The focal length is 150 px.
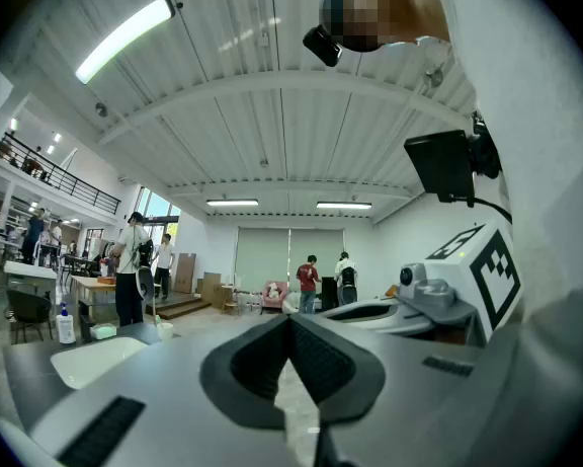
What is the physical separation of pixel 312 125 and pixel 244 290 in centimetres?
371.5

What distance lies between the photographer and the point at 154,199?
3551 millimetres

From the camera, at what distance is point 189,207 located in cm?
325.6

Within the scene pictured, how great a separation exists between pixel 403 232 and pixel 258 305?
381.3 centimetres

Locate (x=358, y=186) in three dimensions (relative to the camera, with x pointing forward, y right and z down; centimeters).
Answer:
(257.0, 120.8, -84.4)

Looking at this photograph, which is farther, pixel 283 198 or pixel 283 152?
pixel 283 198

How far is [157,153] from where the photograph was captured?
1671 mm

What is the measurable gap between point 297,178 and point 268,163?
1.958 feet

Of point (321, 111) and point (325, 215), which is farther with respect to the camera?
point (325, 215)

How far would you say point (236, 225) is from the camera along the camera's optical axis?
3986 millimetres

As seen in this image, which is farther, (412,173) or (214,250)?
(214,250)

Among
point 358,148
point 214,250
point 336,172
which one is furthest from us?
point 214,250

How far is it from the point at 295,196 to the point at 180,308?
10.744ft

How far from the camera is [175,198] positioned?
278.1cm

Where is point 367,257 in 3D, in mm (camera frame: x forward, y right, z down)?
(3816, 2054, 638)

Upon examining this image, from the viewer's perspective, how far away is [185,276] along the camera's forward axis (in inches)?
134.98

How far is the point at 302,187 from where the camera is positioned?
2579mm

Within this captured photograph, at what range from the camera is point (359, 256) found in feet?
12.621

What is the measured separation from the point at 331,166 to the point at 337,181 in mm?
436

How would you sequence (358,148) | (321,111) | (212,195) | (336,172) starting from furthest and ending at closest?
(212,195) > (336,172) > (358,148) > (321,111)

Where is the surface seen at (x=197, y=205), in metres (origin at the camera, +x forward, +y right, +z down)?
(3.401, -2.322, -0.729)

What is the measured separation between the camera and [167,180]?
2.365 m

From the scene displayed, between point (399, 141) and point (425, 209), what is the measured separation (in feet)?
5.583
